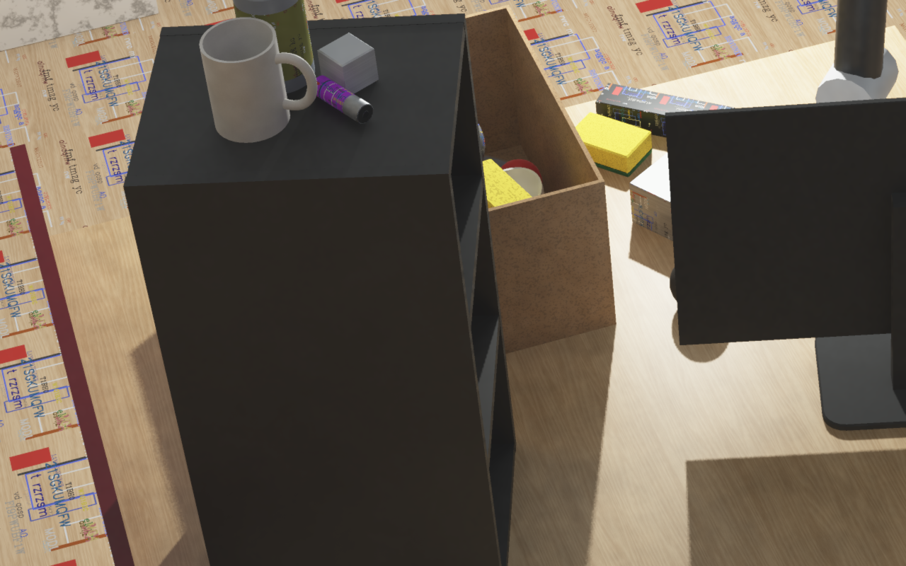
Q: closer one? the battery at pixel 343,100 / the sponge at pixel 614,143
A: the battery
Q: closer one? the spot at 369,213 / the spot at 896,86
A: the spot at 369,213
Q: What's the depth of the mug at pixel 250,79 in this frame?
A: about 2.61 meters
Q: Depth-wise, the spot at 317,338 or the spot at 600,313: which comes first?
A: the spot at 317,338
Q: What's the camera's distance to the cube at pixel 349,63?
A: about 2.67 meters
